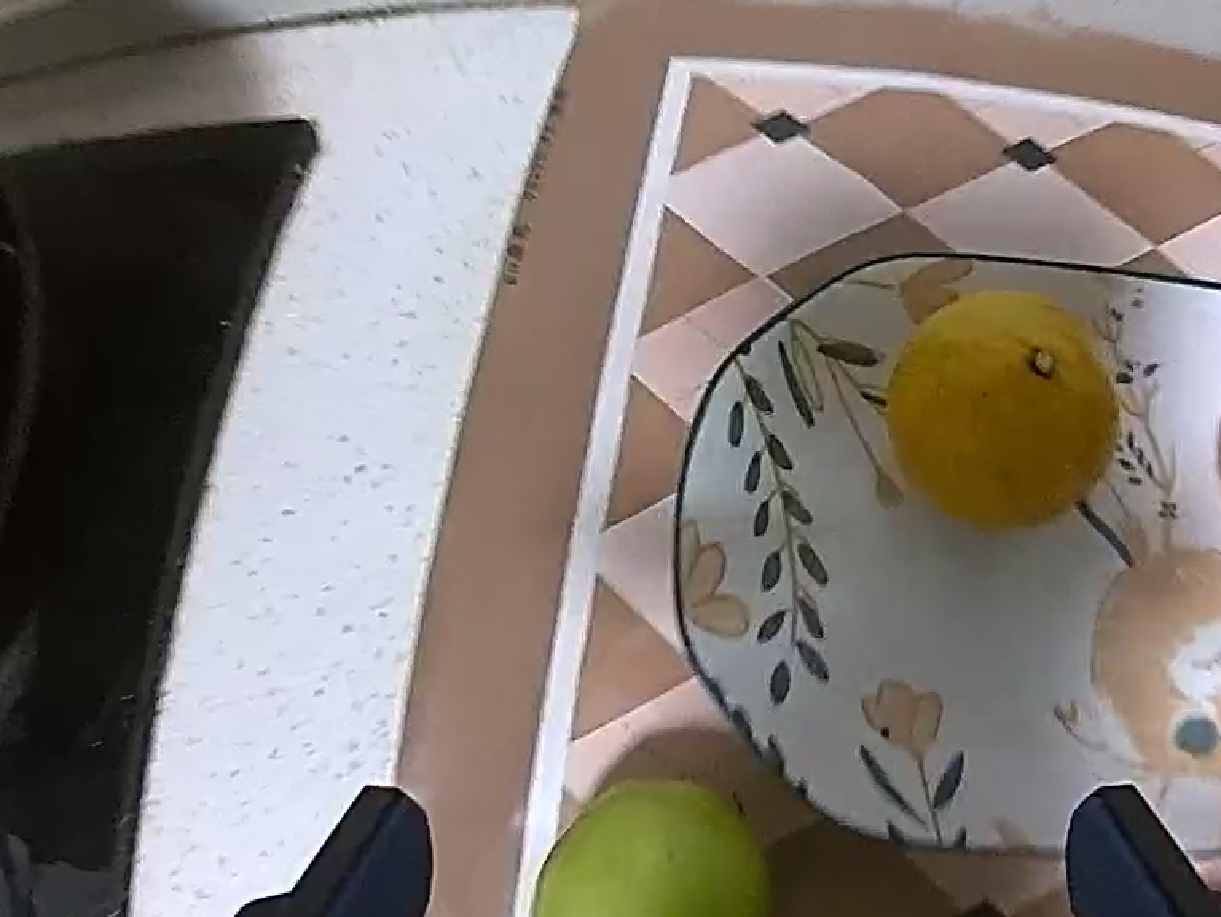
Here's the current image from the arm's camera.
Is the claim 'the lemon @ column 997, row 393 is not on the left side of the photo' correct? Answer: yes
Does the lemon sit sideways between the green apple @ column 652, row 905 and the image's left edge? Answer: no
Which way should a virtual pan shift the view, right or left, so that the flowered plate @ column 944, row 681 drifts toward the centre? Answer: right
